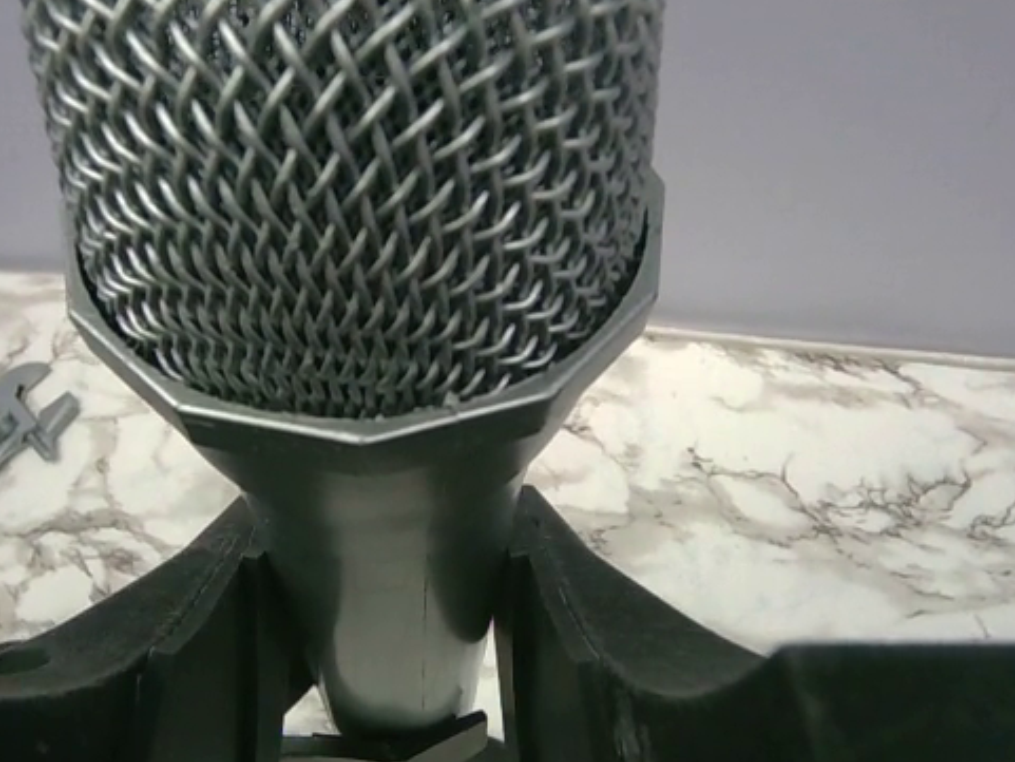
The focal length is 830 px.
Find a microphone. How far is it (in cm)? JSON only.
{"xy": [349, 110], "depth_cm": 5.4}
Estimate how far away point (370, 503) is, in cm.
8.1
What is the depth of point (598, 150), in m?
0.064
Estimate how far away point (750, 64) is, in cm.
37.3
